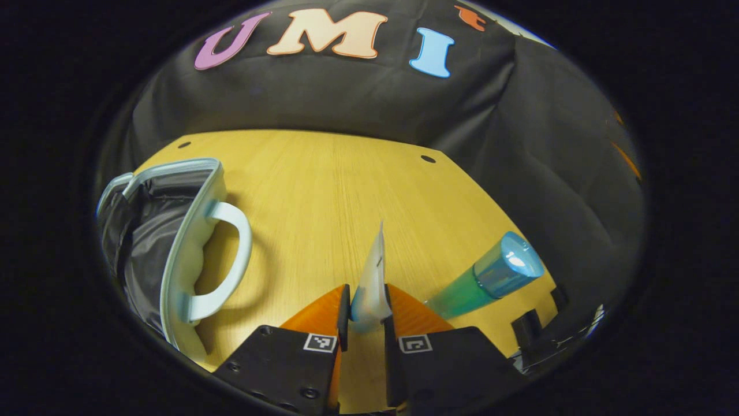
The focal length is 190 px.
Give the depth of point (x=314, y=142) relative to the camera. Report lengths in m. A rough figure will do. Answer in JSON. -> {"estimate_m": 0.46}
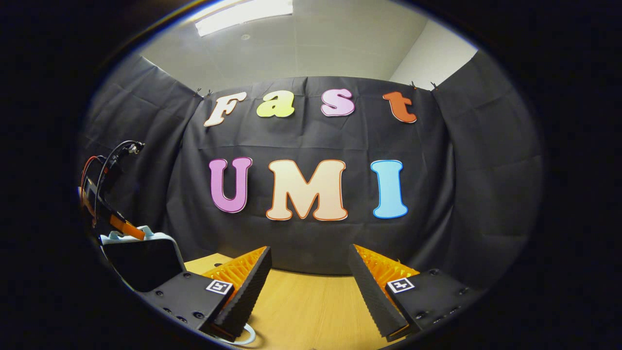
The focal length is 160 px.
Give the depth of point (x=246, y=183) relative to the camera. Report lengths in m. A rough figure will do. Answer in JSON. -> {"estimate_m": 0.71}
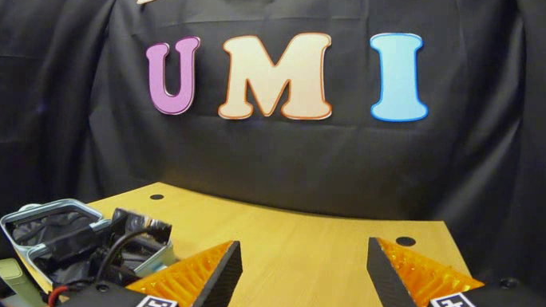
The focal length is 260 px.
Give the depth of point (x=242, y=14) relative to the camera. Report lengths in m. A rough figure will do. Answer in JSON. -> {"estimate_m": 0.79}
